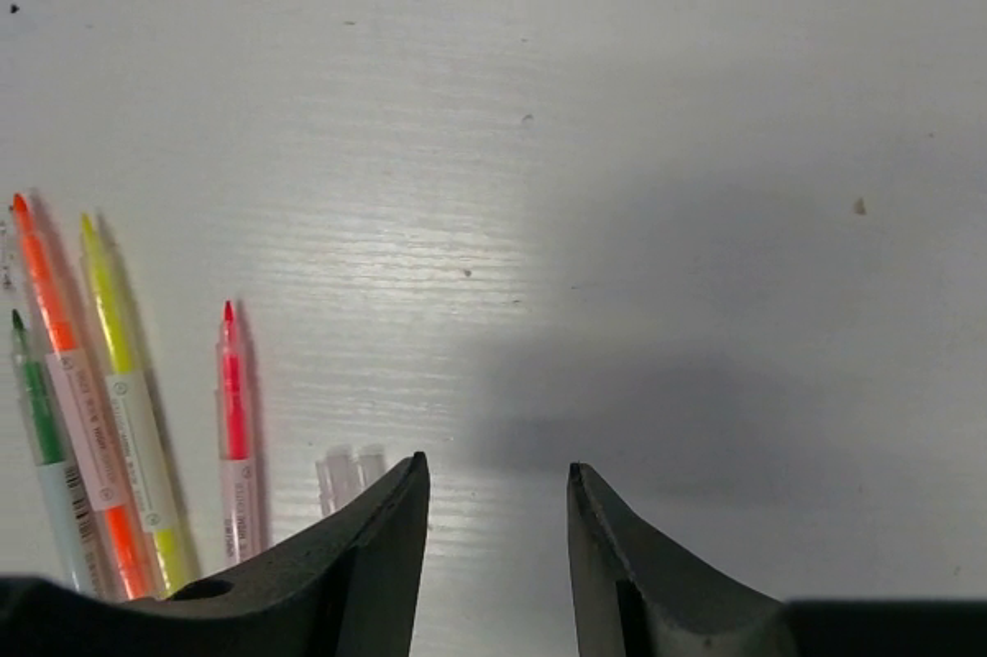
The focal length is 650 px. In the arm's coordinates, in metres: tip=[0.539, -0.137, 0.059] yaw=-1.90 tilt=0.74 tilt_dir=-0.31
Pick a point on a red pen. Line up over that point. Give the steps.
Red pen: at (242, 529)
Where the gripper would land: (506, 439)
Offset right in the picture ≈ -0.080 m
Offset up in the picture ≈ -0.029 m
Picture right, in the arm's axes = (cos(yaw), sin(yaw)) = (cos(-1.90), sin(-1.90)) = (-0.323, -0.946)
Picture up, in the arm's axes = (-sin(yaw), cos(yaw)) = (0.946, -0.323)
Move = offset right × picture right + offset up × picture up = -0.080 × (-0.323, -0.946) + (-0.029) × (0.946, -0.323) = (-0.002, 0.085) m
New position = tip + move = (0.539, -0.137) + (-0.002, 0.085) = (0.537, -0.052) m
Distance to move = √((-0.002)² + 0.085²) = 0.085 m
Already lined up (within 0.02 m)? 0.085 ≥ 0.02, so no
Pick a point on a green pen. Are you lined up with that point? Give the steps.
Green pen: at (78, 542)
Where the gripper would land: (506, 439)
Offset right in the picture ≈ -0.134 m
Offset up in the picture ≈ -0.036 m
Picture right, in the arm's axes = (cos(yaw), sin(yaw)) = (cos(-1.90), sin(-1.90)) = (-0.323, -0.946)
Picture up, in the arm's axes = (-sin(yaw), cos(yaw)) = (0.946, -0.323)
Move = offset right × picture right + offset up × picture up = -0.134 × (-0.323, -0.946) + (-0.036) × (0.946, -0.323) = (0.009, 0.138) m
New position = tip + move = (0.539, -0.137) + (0.009, 0.138) = (0.548, 0.001) m
Distance to move = √(0.009² + 0.138²) = 0.138 m
Lined up (within 0.02 m)? 0.138 ≥ 0.02, so no
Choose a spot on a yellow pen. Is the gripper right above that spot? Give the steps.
Yellow pen: at (122, 365)
Where the gripper would land: (506, 439)
Offset right in the picture ≈ -0.112 m
Offset up in the picture ≈ 0.020 m
Picture right, in the arm's axes = (cos(yaw), sin(yaw)) = (cos(-1.90), sin(-1.90)) = (-0.323, -0.946)
Picture up, in the arm's axes = (-sin(yaw), cos(yaw)) = (0.946, -0.323)
Move = offset right × picture right + offset up × picture up = -0.112 × (-0.323, -0.946) + 0.020 × (0.946, -0.323) = (0.055, 0.099) m
New position = tip + move = (0.539, -0.137) + (0.055, 0.099) = (0.594, -0.038) m
Distance to move = √(0.055² + 0.099²) = 0.113 m
Lined up (within 0.02 m)? 0.113 ≥ 0.02, so no
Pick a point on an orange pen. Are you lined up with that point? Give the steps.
Orange pen: at (74, 381)
Where the gripper would land: (506, 439)
Offset right in the picture ≈ -0.127 m
Offset up in the picture ≈ 0.015 m
Picture right, in the arm's axes = (cos(yaw), sin(yaw)) = (cos(-1.90), sin(-1.90)) = (-0.323, -0.946)
Picture up, in the arm's axes = (-sin(yaw), cos(yaw)) = (0.946, -0.323)
Move = offset right × picture right + offset up × picture up = -0.127 × (-0.323, -0.946) + 0.015 × (0.946, -0.323) = (0.055, 0.115) m
New position = tip + move = (0.539, -0.137) + (0.055, 0.115) = (0.594, -0.022) m
Distance to move = √(0.055² + 0.115²) = 0.127 m
Lined up (within 0.02 m)? 0.127 ≥ 0.02, so no
